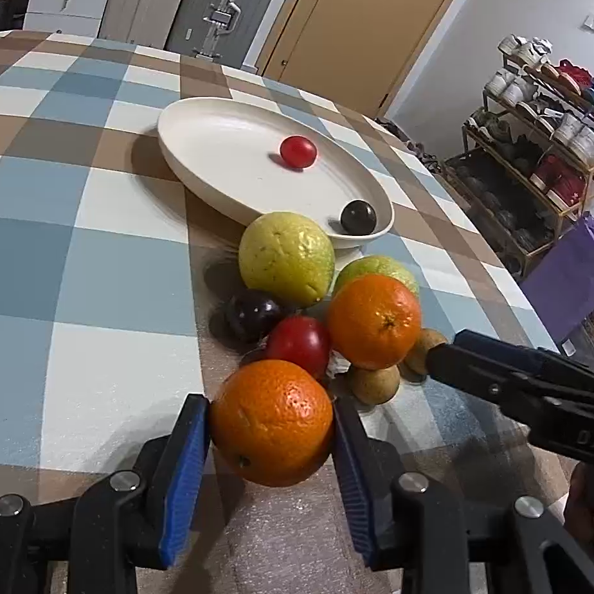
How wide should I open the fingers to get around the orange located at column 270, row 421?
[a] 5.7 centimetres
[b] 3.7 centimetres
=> [b]
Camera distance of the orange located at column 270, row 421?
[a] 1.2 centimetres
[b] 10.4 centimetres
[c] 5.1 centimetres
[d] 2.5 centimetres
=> [b]
